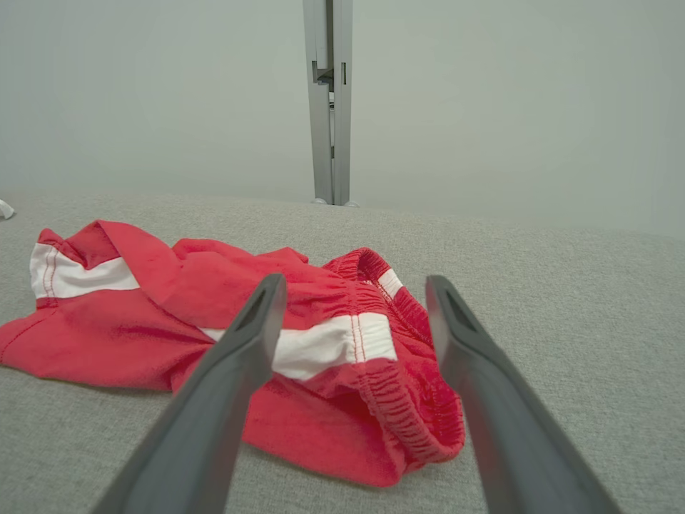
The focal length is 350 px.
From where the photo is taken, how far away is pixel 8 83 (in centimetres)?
72.4

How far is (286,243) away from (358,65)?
1.391ft

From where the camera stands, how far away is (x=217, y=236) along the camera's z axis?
35.8cm

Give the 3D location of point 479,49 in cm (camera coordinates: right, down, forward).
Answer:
(22.5, -34.0, 56.8)

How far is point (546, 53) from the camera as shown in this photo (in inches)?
21.89

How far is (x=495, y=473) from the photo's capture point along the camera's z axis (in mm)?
62

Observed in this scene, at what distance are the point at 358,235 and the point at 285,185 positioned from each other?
17.20 inches

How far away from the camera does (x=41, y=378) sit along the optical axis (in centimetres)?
22.1

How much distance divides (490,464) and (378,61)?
0.66 meters

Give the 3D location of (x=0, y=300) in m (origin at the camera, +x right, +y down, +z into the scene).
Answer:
(-0.284, 0.036, 0.282)

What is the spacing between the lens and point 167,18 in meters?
0.62

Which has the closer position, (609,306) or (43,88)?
(609,306)

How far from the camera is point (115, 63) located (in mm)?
671

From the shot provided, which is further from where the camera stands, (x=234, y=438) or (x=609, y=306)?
(x=609, y=306)

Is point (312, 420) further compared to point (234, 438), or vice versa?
point (312, 420)

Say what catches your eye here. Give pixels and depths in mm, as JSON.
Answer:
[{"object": "gathered waistband", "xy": [404, 402], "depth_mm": 146}]

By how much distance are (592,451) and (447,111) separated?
0.58 metres

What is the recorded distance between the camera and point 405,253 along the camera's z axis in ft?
1.10
